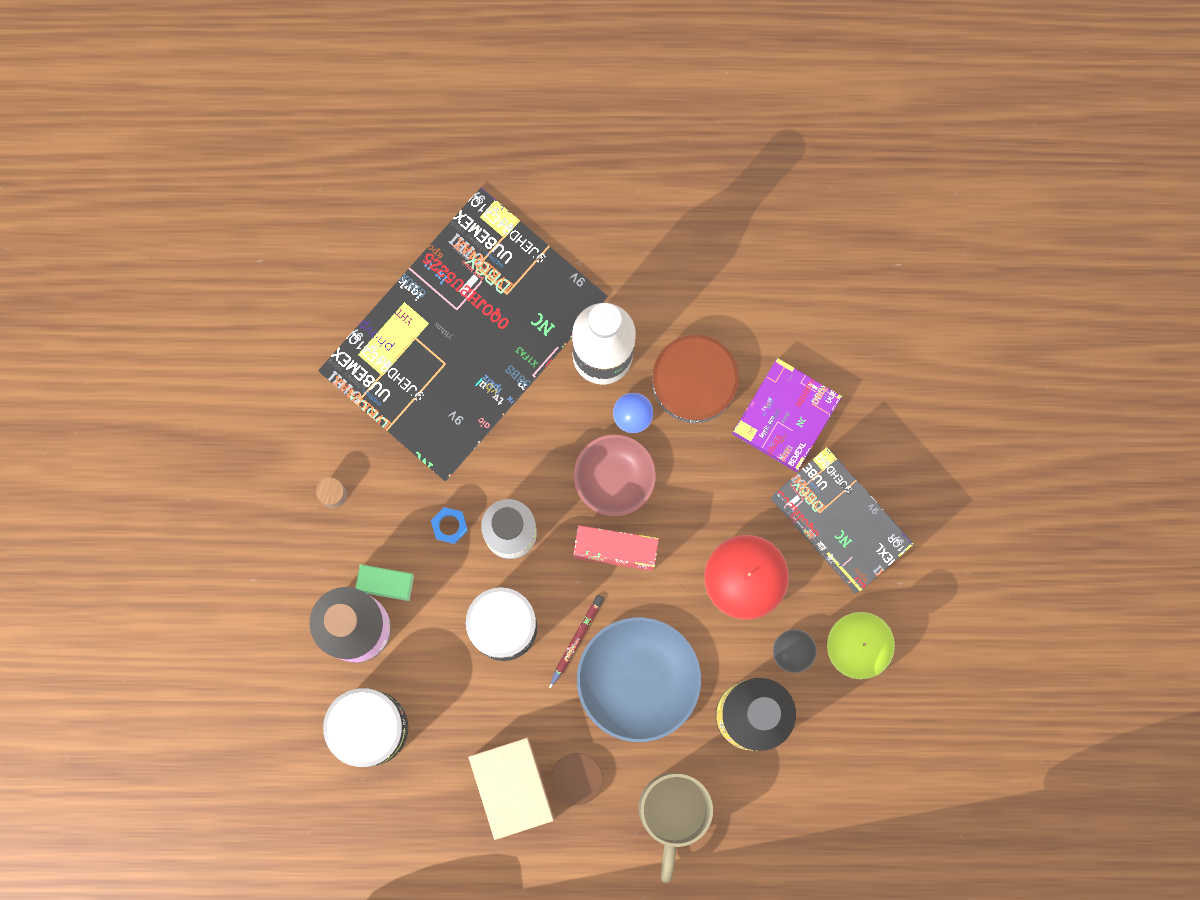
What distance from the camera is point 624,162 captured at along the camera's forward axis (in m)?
2.722

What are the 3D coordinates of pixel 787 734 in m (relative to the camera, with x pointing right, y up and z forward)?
(0.174, -0.264, 2.514)

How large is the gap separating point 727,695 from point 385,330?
50.5cm

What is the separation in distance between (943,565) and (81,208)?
93.1 centimetres

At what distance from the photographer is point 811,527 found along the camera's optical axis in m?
2.610

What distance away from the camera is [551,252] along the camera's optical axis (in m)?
2.702

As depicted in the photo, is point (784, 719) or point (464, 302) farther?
point (464, 302)

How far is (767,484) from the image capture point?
268.8 cm

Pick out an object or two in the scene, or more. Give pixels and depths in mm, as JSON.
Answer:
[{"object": "bowl", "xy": [638, 679], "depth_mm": 2663}, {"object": "box", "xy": [615, 548], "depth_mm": 2604}]

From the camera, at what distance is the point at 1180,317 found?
2.710m

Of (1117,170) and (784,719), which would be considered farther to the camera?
(1117,170)

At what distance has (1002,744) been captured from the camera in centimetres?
266.3

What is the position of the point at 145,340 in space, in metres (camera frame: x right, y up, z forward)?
(-0.453, 0.109, 2.699)

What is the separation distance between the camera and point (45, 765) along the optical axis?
265.4 centimetres

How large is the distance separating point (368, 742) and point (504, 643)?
15.8cm

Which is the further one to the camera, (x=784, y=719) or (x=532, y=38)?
(x=532, y=38)

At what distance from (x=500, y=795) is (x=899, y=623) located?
1.417 ft

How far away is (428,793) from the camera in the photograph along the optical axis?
2.654 m
